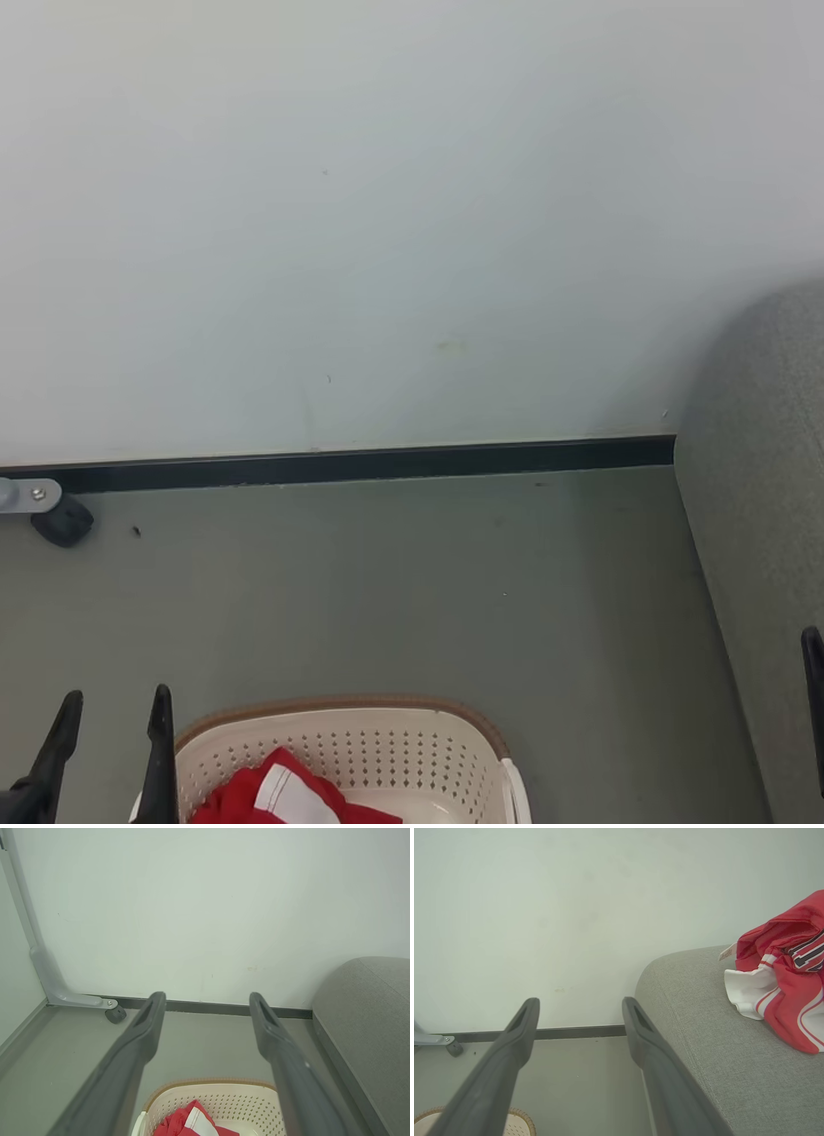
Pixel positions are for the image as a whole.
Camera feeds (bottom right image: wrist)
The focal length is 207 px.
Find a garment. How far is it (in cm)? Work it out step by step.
Position in the image: (798, 969)
Opposite edges: (790, 908), (790, 1045)
Apparent size = 1045 - 908 = 137 px
Actual size: about 15.0 cm
Distance = focal length * actual size / apparent size = 207 * 15.0 / 137 = 22.7 cm
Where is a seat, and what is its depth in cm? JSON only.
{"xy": [699, 1033], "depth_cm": 27.7}
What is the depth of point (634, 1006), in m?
0.098
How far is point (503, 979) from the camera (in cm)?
66.2
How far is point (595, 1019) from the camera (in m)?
0.724
